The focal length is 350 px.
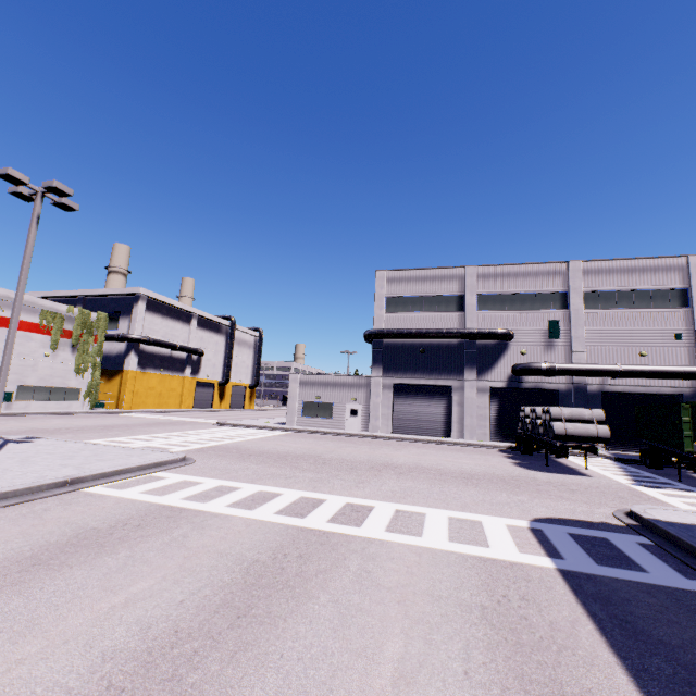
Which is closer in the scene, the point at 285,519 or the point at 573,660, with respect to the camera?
the point at 573,660

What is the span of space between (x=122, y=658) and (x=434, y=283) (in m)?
30.9

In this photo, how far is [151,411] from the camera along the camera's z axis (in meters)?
44.6

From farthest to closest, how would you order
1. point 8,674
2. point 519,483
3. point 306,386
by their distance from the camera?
point 306,386
point 519,483
point 8,674

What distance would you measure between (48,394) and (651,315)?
54768mm

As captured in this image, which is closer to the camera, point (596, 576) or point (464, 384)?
point (596, 576)

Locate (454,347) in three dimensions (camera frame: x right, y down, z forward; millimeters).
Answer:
(9164, -47, 30078)

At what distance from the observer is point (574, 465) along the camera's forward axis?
63.8 ft

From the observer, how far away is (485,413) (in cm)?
2856

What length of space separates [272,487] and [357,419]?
20564 mm

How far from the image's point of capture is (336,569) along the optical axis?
6020 millimetres

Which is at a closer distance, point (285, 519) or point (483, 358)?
point (285, 519)

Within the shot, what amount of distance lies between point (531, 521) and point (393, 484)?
4654mm

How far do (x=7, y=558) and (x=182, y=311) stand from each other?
2058 inches

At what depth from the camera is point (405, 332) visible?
30.2 m

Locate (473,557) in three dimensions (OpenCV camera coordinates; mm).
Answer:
(2457, 4096, 6809)

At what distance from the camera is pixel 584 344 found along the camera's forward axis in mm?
27266

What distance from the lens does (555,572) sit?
6.36 metres

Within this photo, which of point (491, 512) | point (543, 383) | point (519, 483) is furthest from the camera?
point (543, 383)

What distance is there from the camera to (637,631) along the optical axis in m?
4.75

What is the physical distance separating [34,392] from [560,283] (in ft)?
162

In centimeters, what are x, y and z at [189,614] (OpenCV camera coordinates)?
(-207, 350, 456)

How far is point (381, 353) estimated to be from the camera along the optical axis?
103 ft
